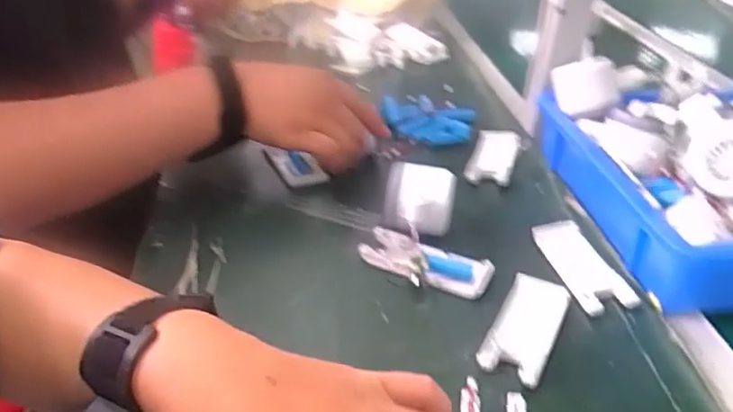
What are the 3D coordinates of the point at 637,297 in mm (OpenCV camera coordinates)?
(209, 70, 477)

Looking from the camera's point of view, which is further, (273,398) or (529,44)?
(529,44)

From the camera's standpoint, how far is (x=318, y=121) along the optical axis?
22.10 inches

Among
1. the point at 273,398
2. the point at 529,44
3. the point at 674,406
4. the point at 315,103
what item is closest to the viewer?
the point at 273,398

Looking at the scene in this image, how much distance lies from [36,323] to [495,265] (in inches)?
13.59

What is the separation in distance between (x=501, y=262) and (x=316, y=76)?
0.802 feet

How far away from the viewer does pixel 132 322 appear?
287 mm

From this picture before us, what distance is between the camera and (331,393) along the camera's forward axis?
0.914ft

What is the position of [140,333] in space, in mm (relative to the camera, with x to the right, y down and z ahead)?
(-103, 58, 282)

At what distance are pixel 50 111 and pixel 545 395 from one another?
443 millimetres

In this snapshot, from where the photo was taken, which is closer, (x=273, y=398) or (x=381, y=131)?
(x=273, y=398)

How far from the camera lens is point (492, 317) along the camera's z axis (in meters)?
0.467

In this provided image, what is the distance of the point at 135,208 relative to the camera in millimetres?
587

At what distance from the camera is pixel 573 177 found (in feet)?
2.212

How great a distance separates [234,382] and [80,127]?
1.138 ft

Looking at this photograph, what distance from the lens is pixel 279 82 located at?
583mm

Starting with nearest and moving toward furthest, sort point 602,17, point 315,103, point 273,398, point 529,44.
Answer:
point 273,398 → point 315,103 → point 602,17 → point 529,44

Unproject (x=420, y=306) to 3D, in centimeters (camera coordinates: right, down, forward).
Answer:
(4.3, 7.9, 48.6)

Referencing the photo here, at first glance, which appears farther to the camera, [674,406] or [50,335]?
[674,406]

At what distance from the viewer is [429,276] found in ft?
1.642

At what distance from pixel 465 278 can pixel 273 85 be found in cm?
25.3

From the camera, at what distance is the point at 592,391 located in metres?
0.417

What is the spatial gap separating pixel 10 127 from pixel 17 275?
22.2 cm
